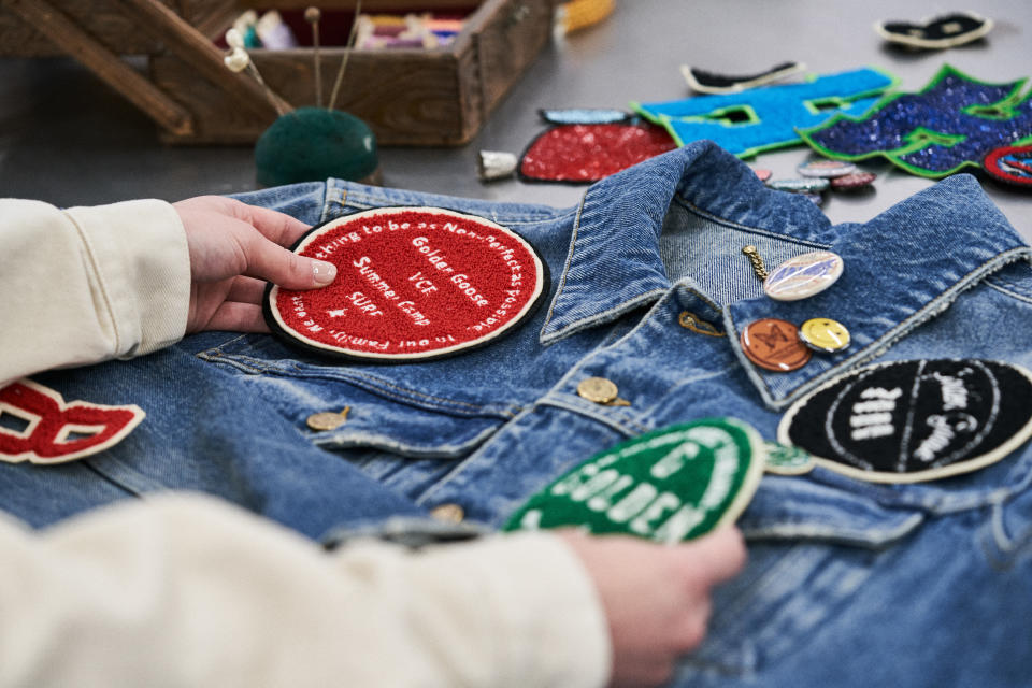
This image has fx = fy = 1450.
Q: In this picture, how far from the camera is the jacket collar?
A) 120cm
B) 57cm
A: B
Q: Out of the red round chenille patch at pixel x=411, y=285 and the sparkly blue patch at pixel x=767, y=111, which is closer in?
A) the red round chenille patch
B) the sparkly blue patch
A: A
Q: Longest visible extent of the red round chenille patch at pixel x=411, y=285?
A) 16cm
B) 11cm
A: B
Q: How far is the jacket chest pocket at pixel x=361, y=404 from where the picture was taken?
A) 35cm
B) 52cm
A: B
